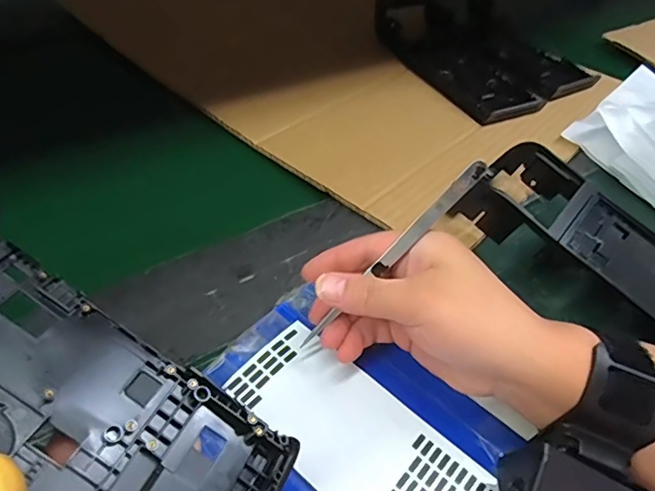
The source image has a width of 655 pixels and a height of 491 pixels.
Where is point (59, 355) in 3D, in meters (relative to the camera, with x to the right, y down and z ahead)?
(-0.094, 0.039, 0.180)

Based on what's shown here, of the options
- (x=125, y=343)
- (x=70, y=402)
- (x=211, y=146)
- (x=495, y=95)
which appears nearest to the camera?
(x=70, y=402)

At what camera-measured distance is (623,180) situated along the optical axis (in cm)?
44.7

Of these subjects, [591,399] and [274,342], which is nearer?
[591,399]

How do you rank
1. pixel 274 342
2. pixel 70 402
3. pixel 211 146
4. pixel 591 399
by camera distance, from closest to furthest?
pixel 70 402 → pixel 591 399 → pixel 274 342 → pixel 211 146

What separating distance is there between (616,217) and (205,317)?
296mm

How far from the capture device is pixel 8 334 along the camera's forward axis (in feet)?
0.57

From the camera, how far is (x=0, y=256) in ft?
0.61

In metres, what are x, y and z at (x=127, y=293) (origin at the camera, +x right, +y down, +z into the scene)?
(-0.127, 0.030, 0.326)

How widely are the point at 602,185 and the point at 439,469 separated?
31.9 centimetres

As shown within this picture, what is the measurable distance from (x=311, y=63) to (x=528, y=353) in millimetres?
428

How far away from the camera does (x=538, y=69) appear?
1.868 ft

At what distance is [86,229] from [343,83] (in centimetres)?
29.9

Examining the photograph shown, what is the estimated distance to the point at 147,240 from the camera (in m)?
0.41

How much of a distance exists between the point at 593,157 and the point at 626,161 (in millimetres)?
29

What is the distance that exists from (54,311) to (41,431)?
4.3cm

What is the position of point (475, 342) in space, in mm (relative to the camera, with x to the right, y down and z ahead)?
(67, 44, 233)

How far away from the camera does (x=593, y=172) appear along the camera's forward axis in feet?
1.52

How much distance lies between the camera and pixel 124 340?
19.5 centimetres

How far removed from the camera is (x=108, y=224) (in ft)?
1.35

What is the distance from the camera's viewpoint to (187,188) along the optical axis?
0.44 metres

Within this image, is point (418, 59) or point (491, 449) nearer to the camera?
point (491, 449)
